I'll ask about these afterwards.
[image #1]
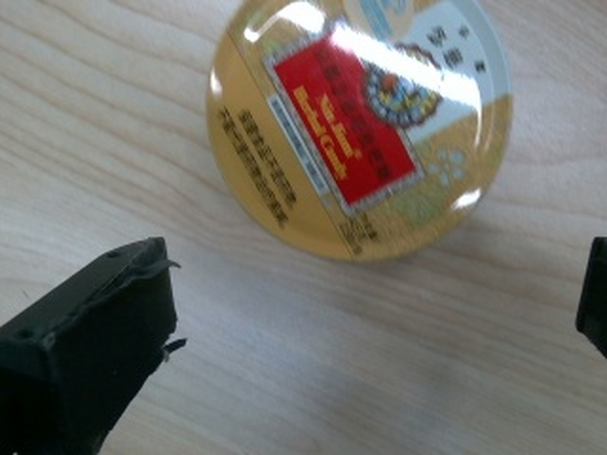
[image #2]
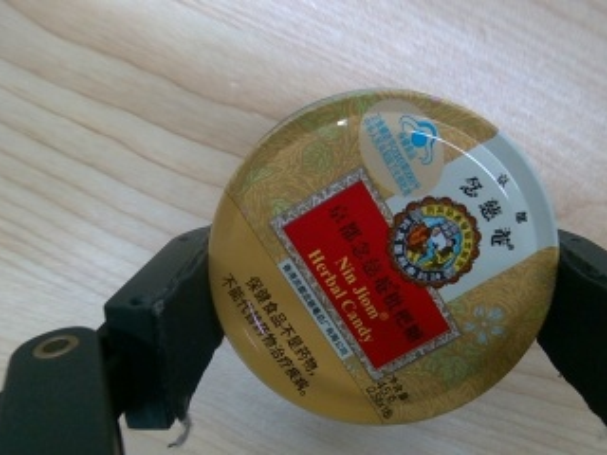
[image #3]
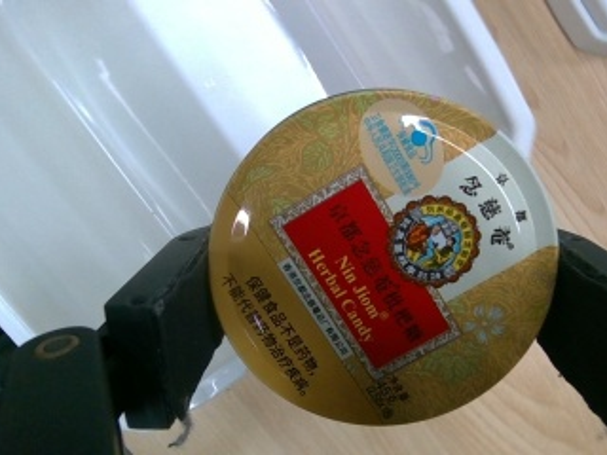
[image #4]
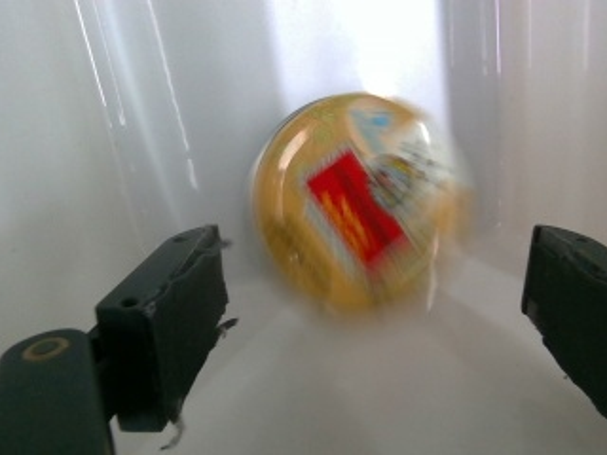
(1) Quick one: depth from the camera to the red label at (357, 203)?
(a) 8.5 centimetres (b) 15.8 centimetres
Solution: (b)
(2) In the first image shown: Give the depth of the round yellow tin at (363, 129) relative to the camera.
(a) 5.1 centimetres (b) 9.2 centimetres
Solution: (b)
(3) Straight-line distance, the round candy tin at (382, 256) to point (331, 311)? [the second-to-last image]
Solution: 1.4 centimetres
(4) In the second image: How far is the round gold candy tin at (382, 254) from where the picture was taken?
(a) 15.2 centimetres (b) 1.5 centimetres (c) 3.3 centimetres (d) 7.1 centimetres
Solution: (d)
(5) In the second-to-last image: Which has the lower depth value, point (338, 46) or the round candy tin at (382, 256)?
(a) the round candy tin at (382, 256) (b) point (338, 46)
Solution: (a)
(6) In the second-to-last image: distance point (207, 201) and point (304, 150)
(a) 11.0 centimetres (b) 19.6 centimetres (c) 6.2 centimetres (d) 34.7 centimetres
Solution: (b)
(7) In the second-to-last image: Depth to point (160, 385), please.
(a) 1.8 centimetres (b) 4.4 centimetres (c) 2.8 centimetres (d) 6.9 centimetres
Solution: (d)
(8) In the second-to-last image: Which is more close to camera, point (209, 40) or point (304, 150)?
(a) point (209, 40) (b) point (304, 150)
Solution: (b)
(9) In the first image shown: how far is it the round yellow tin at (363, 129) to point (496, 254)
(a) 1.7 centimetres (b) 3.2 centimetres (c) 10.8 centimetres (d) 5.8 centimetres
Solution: (d)
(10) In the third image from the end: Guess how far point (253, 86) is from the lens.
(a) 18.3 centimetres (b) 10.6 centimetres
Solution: (b)
